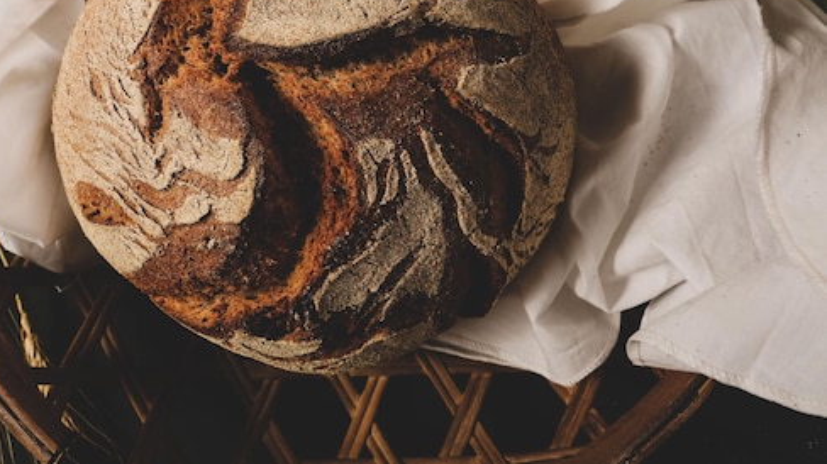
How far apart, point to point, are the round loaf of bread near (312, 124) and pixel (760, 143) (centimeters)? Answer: Estimated: 20.5 centimeters.
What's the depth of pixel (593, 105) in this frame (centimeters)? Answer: Looks like 74.6 centimeters.
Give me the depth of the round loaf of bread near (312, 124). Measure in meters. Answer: 0.650 meters, roughly.
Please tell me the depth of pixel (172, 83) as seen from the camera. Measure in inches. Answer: 25.6 inches.
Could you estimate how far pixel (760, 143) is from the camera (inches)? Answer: Its depth is about 26.5 inches.
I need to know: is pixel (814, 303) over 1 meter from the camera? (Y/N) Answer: N
